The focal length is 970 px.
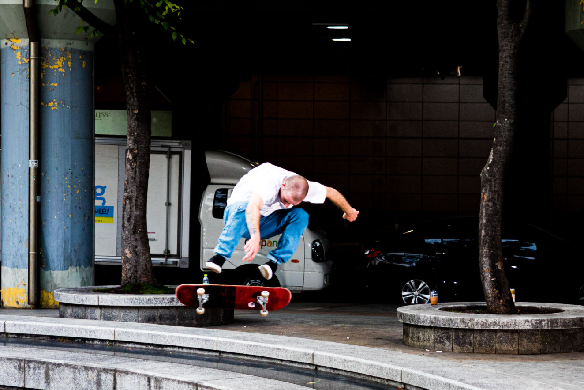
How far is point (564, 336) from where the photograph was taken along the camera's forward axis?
30.0ft

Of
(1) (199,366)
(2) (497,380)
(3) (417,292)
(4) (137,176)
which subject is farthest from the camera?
(3) (417,292)

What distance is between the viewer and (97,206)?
55.2 feet

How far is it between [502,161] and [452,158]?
19743mm

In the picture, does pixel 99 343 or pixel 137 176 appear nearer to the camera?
pixel 99 343

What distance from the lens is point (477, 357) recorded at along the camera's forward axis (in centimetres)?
885

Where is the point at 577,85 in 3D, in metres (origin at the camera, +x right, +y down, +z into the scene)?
(8.40, -3.25, 28.29)

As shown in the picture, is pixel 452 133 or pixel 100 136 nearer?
pixel 100 136

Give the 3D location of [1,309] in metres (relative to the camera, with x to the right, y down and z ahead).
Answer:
(-3.90, 1.56, 13.50)

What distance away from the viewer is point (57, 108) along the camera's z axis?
13.8 metres

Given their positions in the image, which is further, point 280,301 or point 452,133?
point 452,133

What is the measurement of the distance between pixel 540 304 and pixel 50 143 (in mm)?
7021

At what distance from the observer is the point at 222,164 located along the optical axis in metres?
16.8

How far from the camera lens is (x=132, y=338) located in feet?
32.3

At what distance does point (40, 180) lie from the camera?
13784mm

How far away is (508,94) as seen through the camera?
9763mm

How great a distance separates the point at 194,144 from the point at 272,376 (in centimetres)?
942

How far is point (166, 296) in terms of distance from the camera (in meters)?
11.3

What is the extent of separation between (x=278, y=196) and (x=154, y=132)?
620 inches

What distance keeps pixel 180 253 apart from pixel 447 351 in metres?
8.21

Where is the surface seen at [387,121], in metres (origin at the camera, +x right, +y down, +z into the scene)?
(2.90, -2.21, 29.54)

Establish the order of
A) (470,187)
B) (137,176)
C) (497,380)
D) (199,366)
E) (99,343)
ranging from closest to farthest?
(497,380)
(199,366)
(99,343)
(137,176)
(470,187)

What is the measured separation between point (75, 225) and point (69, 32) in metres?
2.63
